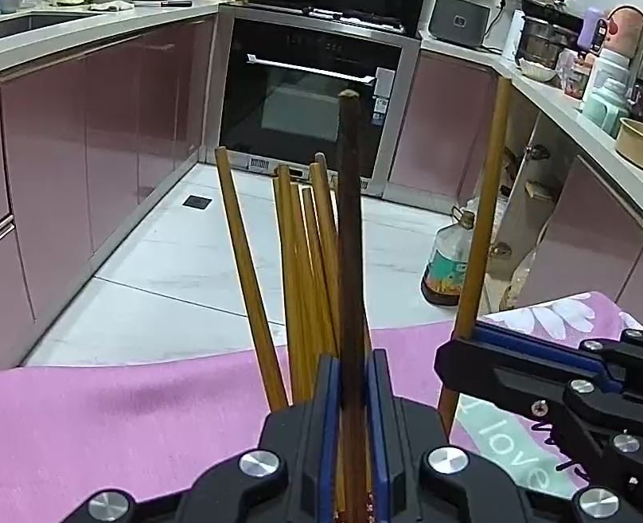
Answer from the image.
Given point (46, 493) and point (397, 132), return the one farther from the camera. Tell me briefly.
Between point (397, 132) and point (46, 493), the one that lies farther from the camera is point (397, 132).
Based on this photo, what's the distance between point (397, 132) and point (484, 485)? Tell me briefly.
The distance of point (397, 132) from point (484, 485) is about 212.9 cm.
How much distance lies between point (134, 357) and point (32, 267), point to point? Tell me briefly.
The actual distance between point (134, 357) and point (32, 267) is close to 37.0 cm.
Less than 200 cm between the lens and point (74, 119)? Reply YES or NO.
YES
distance camera point (32, 267)
Tell me briefly.
The distance between the lens and point (32, 267) is 108.5 cm.
Find the depth of point (134, 357). Tell me briefly.
The camera sees point (134, 357) at a depth of 125.4 cm.
